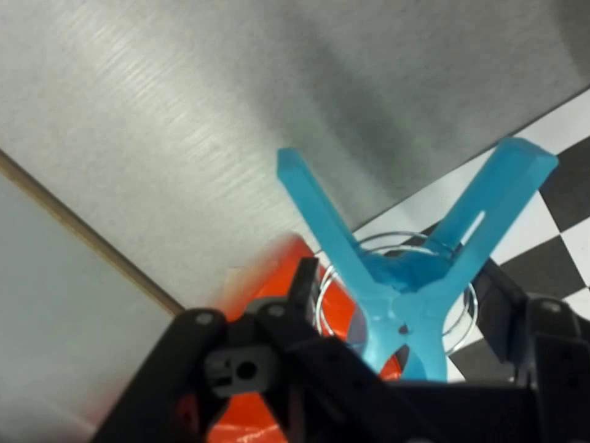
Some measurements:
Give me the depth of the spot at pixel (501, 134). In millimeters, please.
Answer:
Close to 184 mm.
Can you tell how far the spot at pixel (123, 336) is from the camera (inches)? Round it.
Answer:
Looks like 9 in.
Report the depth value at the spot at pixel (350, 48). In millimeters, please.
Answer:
About 166 mm from the camera.
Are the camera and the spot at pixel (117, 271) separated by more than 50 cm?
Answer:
No.
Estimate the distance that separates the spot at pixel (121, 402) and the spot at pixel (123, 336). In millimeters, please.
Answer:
approx 157 mm
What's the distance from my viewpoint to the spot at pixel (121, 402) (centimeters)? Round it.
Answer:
9 cm.
